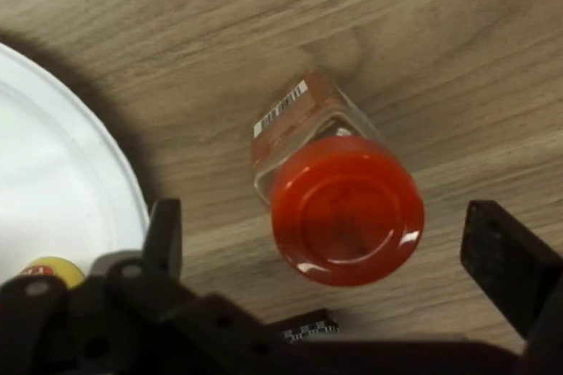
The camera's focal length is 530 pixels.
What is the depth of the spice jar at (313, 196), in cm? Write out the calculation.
Physical size ≈ 4.1 cm
Edges: (272, 227), (385, 145)
Apparent size = √((385 - 272)² + (227 - 145)²) = 140 px
Distance from the camera = focal length × physical size / apparent size = 530 × 4.1 / 140 = 15.5 cm
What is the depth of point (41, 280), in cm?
10.8
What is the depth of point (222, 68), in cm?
24.9
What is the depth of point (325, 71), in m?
0.247
